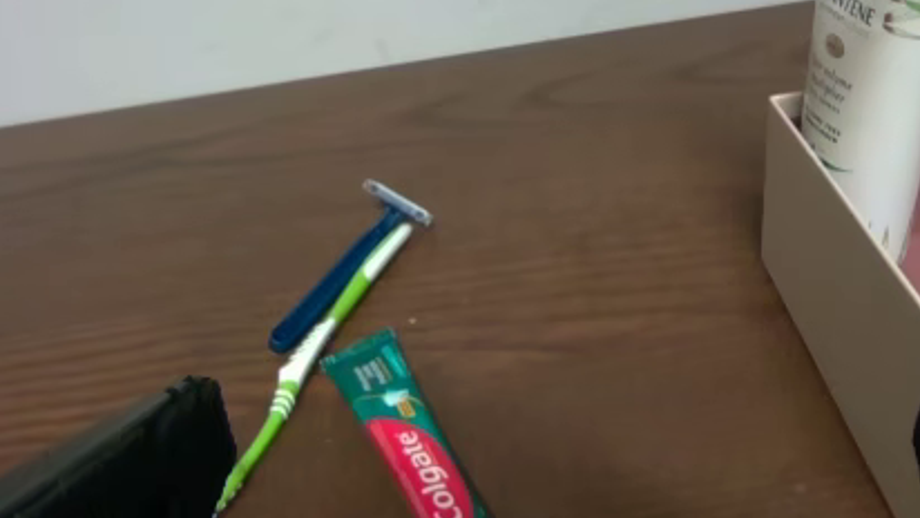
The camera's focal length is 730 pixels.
remaining gripper advance to the toothpaste tube @ x=367, y=371:
17cm.
the green toothbrush lateral position vs fingertips:
Left 11cm.
the toothpaste tube @ x=367, y=371 sideways correction:
Left 8cm.
the green toothbrush approach-axis distance ahead of gripper:
18cm.
